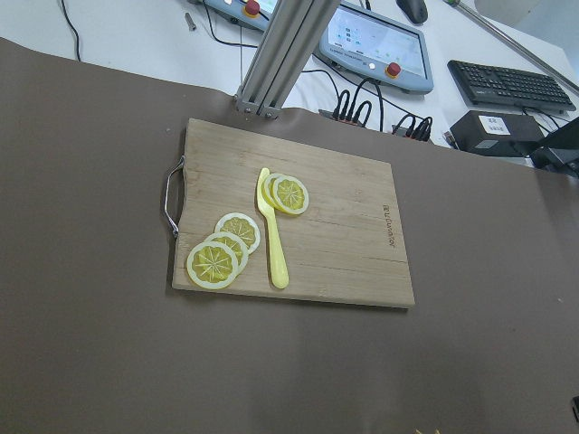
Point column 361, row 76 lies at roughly 947 mm from the camera.
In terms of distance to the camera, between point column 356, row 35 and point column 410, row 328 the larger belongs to point column 356, row 35.
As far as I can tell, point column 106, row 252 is 469 mm from the camera.
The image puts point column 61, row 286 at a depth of 437 mm.
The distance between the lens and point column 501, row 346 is 636 mm.
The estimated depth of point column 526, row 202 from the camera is 821 mm.
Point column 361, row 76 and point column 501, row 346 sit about 622 mm from each other.
